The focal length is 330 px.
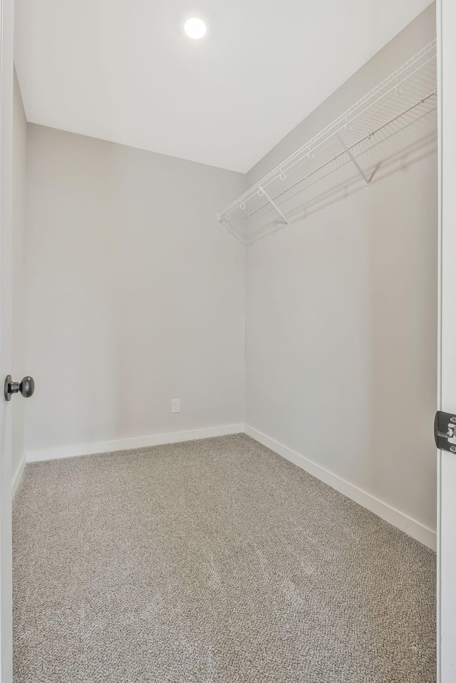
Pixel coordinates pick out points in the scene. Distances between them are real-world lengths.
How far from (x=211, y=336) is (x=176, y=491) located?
1.44 metres

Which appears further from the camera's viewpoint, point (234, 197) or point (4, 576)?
point (234, 197)

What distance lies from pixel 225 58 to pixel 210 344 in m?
2.04

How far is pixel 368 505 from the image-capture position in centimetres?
187

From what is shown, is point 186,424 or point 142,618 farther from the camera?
point 186,424

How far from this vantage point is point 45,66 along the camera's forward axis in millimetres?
1902

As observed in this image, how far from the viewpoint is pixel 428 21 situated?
1.54 m

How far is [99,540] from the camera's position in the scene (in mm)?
1589

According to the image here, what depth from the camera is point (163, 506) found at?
6.21ft

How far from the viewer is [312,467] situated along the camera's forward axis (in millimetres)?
2305

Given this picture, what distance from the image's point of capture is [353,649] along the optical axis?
1.04 m

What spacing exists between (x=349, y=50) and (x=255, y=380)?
7.66 feet

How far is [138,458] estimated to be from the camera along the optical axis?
2579 millimetres

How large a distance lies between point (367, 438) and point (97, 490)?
5.48ft

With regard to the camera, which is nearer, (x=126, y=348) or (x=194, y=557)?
(x=194, y=557)

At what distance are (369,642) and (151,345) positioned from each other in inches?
90.9

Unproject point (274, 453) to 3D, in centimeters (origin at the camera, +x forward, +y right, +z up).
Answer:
(269, 38, -91)

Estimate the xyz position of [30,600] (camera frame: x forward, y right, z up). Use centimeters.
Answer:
(122, -73, -96)

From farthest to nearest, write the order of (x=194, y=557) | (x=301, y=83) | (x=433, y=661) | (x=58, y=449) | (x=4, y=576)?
(x=58, y=449)
(x=301, y=83)
(x=194, y=557)
(x=433, y=661)
(x=4, y=576)

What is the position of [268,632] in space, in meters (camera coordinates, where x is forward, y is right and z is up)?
(1.10, 0.13, -0.97)

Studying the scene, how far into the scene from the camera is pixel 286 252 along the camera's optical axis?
2.60 m

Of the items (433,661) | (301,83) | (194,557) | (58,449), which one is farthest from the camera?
(58,449)

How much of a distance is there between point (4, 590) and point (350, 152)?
231 cm
